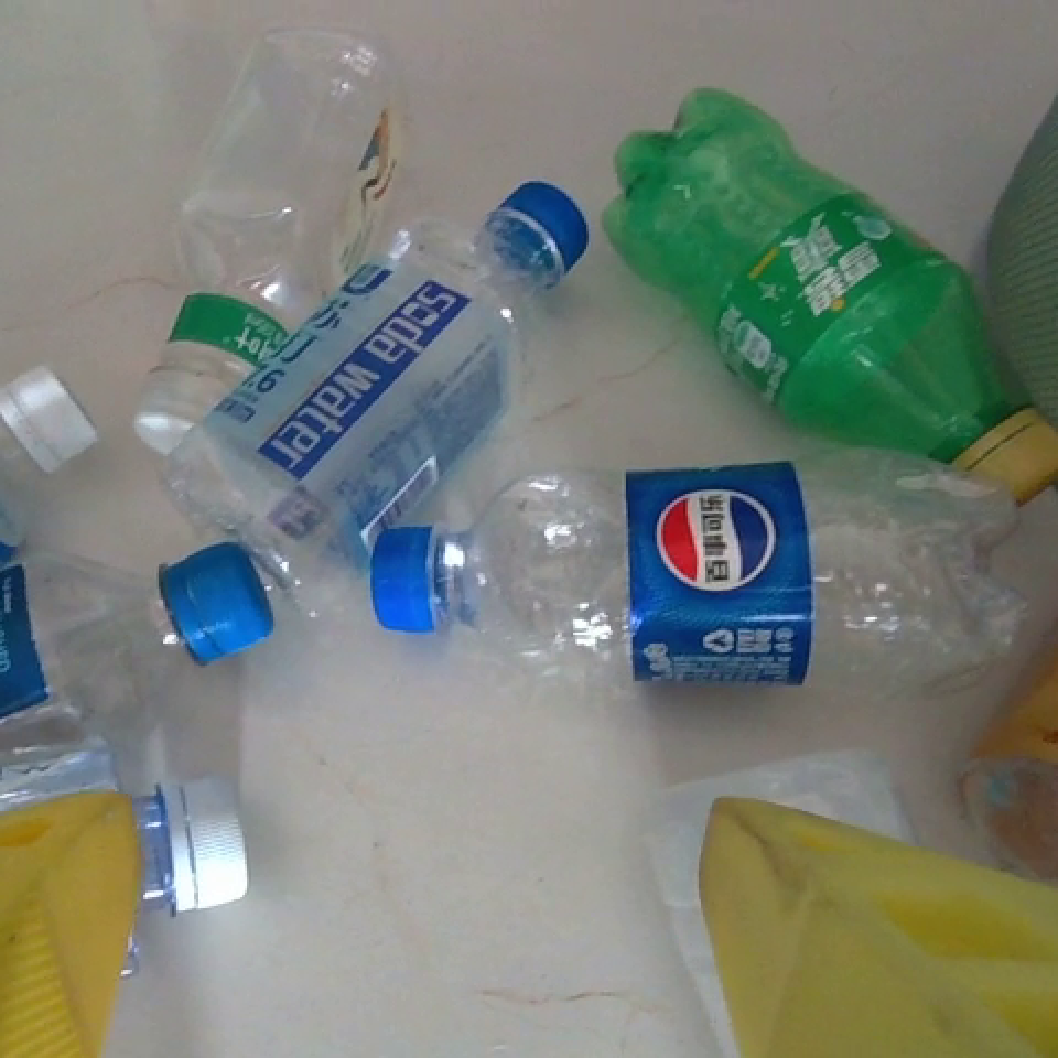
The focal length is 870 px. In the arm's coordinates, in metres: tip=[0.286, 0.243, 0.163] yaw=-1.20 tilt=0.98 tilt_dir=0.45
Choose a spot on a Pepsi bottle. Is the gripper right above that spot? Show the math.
Pepsi bottle: pixel (724, 574)
Going straight down, the gripper lands at: (485, 938)
Error right in the picture ≈ 0.059 m
Error up in the picture ≈ 0.072 m
Picture right, in the arm's axes = (cos(yaw), sin(yaw)) = (cos(-1.20), sin(-1.20)) = (0.362, -0.932)
Picture up, in the arm's axes = (-sin(yaw), cos(yaw)) = (0.932, 0.362)
Move = error right × picture right + error up × picture up = 0.059 × (0.362, -0.932) + 0.072 × (0.932, 0.362) = (0.088, -0.029) m
New position = tip + move = (0.286, 0.243) + (0.088, -0.029) = (0.374, 0.214) m
Distance to move = √(0.088² + (-0.029)²) = 0.093 m
Lined up (within 0.02 m)? 0.093 ≥ 0.02, so no
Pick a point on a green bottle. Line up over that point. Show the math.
Green bottle: pixel (812, 289)
Going straight down, the gripper lands at: (485, 938)
Error right in the picture ≈ 0.097 m
Error up in the picture ≈ 0.158 m
Picture right, in the arm's axes = (cos(yaw), sin(yaw)) = (cos(-1.20), sin(-1.20)) = (0.362, -0.932)
Picture up, in the arm's axes = (-sin(yaw), cos(yaw)) = (0.932, 0.362)
Move = error right × picture right + error up × picture up = 0.097 × (0.362, -0.932) + 0.158 × (0.932, 0.362) = (0.182, -0.033) m
New position = tip + move = (0.286, 0.243) + (0.182, -0.033) = (0.468, 0.210) m
Distance to move = √(0.182² + (-0.033)²) = 0.185 m
Lined up before the move (within 0.02 m)? 0.185 ≥ 0.02, so no
